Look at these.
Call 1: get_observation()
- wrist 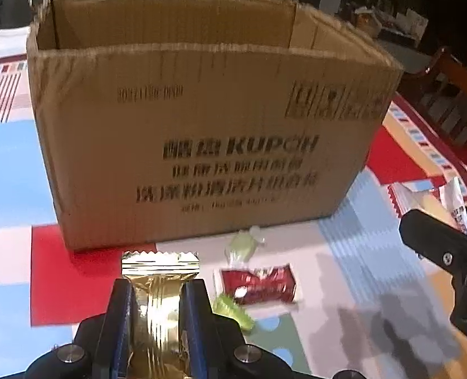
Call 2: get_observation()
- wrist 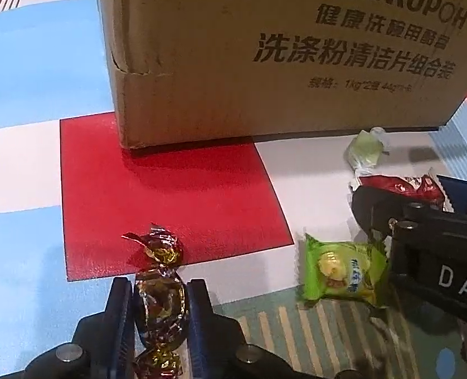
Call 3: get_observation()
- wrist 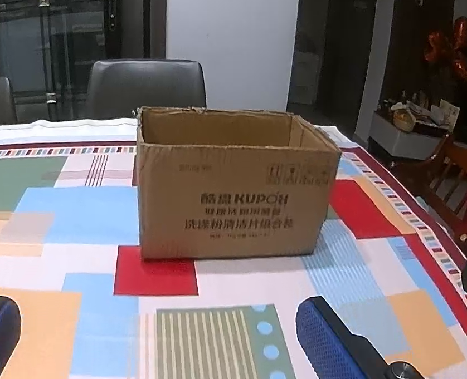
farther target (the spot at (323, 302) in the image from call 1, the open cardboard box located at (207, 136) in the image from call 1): spot at (323, 302) in the image from call 1
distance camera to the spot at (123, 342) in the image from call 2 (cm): 8.6
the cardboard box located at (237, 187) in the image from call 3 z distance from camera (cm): 37.5
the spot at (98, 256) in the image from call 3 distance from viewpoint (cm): 40.0
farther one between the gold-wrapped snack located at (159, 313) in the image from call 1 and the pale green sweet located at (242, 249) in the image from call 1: pale green sweet
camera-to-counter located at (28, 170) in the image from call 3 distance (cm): 56.0
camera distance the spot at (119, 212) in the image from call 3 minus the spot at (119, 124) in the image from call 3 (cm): -30.7
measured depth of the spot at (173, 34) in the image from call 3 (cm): 138.0
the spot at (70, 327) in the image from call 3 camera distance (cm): 30.2
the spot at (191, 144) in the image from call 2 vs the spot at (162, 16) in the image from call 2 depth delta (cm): 6.8
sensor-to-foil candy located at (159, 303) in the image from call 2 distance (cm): 10.9
